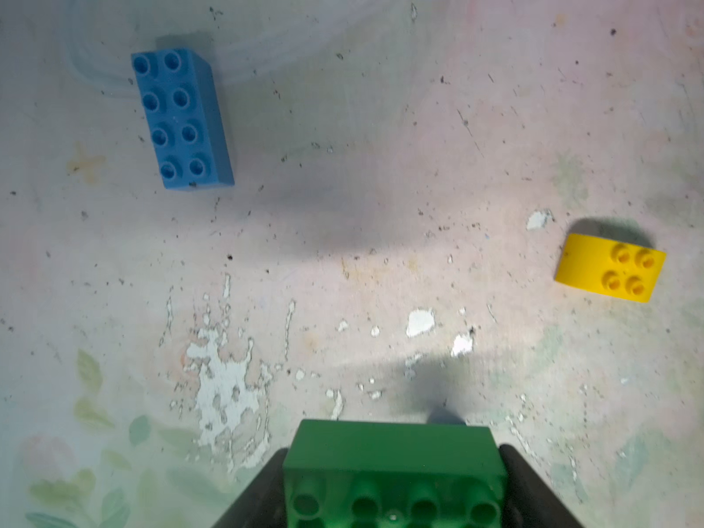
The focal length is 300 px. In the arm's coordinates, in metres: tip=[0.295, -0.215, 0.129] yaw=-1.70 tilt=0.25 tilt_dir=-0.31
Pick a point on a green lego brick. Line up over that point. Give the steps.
Green lego brick: pixel (393, 457)
Where the gripper would land: (394, 450)
Offset right in the image ≈ 0.000 m
Offset up in the image ≈ 0.011 m, ignoring height (the point only appears below the landing spot because of the viewpoint)
Image right, in the arm's axes = (cos(yaw), sin(yaw)) = (cos(-1.70), sin(-1.70)) = (-0.129, -0.992)
Image up, in the arm's axes = (-sin(yaw), cos(yaw)) = (0.992, -0.129)
Move = offset right × image right + offset up × image up = 0.000 × (-0.129, -0.992) + 0.011 × (0.992, -0.129) = (0.011, -0.001) m
Target = tip + move = (0.295, -0.215) + (0.011, -0.001) = (0.306, -0.216) m
Distance to move = √(0.011² + (-0.001)²) = 0.011 m
Lined up to begin with (within 0.02 m)? 0.011 < 0.02, so yes
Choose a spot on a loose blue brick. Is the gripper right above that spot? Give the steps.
Loose blue brick: pixel (181, 118)
Where the gripper would land: (394, 450)
Offset right in the image ≈ -0.112 m
Offset up in the image ≈ 0.118 m
Image right, in the arm's axes = (cos(yaw), sin(yaw)) = (cos(-1.70), sin(-1.70)) = (-0.129, -0.992)
Image up, in the arm's axes = (-sin(yaw), cos(yaw)) = (0.992, -0.129)
Move = offset right × image right + offset up × image up = -0.112 × (-0.129, -0.992) + 0.118 × (0.992, -0.129) = (0.132, 0.096) m
Target = tip + move = (0.295, -0.215) + (0.132, 0.096) = (0.427, -0.119) m
Distance to move = √(0.132² + 0.096²) = 0.163 m
Lined up (within 0.02 m)? 0.163 ≥ 0.02, so no
